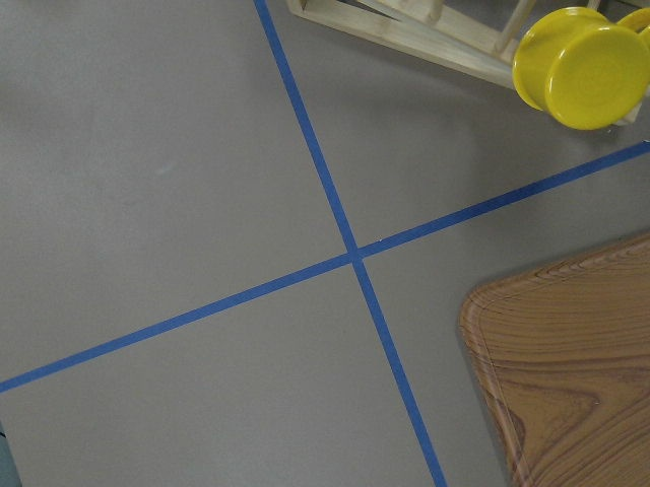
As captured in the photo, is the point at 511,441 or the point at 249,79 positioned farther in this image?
the point at 249,79

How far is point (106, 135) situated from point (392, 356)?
0.347m

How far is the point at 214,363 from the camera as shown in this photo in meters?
0.447

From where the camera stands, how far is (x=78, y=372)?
1.529 ft

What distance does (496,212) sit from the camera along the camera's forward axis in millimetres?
412

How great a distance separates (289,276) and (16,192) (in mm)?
294

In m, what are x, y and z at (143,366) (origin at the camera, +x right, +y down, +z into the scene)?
(-0.176, 0.118, 0.457)

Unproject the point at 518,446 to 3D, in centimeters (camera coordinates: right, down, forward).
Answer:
(16.2, 16.9, 39.5)

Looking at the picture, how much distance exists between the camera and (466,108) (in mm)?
416

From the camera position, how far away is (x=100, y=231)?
1.519ft

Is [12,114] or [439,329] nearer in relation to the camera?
[439,329]

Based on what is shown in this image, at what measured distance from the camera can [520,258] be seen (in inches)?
16.10

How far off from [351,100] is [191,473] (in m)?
0.382

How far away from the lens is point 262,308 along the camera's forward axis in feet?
1.446

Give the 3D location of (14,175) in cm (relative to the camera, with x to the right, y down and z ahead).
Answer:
(-31.4, -7.2, 47.6)

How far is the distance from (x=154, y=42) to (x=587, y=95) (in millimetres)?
380

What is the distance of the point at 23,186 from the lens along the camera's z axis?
47.4cm

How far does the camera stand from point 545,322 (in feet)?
1.287

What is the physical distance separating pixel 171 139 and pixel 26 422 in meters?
0.321

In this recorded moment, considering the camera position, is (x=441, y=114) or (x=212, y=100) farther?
(x=212, y=100)

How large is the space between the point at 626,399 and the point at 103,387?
18.53 inches
